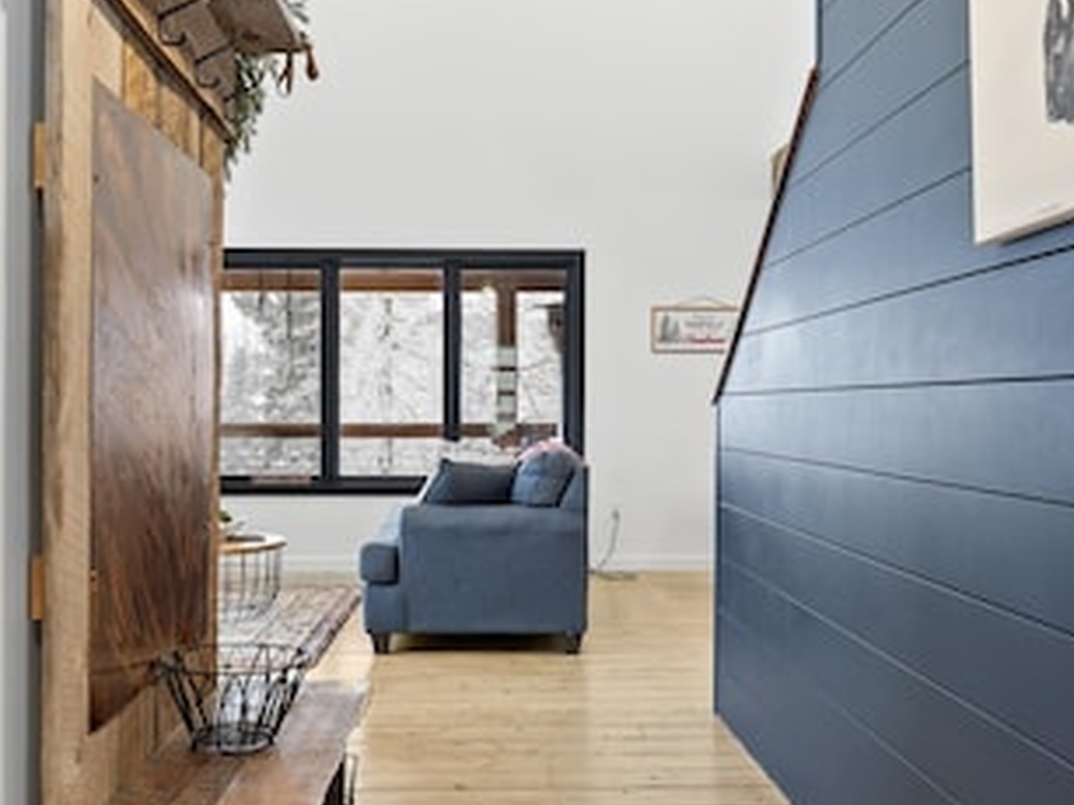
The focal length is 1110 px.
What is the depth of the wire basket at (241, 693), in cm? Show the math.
Opposite edges: (158, 668), (307, 668)
Actual size ≈ 26.0 cm
Size in pixels = 307 − 158 = 149 px
Depth = focal length × actual size ÷ size in pixels = 1110 × 26.0 ÷ 149 = 193.7 cm
